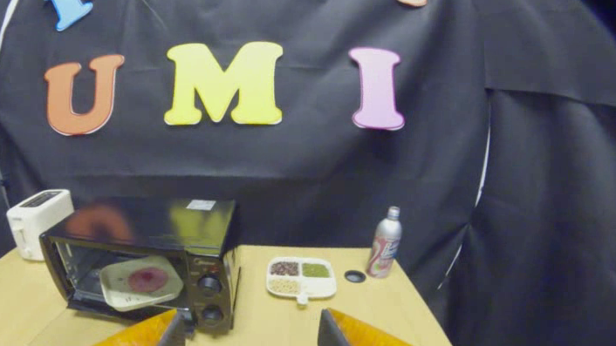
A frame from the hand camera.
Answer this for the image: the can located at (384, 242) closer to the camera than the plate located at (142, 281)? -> No
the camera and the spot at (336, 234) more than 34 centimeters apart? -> Yes
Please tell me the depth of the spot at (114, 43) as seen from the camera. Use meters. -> 0.641 meters
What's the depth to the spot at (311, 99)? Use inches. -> 29.8 inches
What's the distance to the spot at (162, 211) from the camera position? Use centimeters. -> 47.1 centimeters
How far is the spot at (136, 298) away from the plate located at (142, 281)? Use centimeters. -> 4.5 centimeters
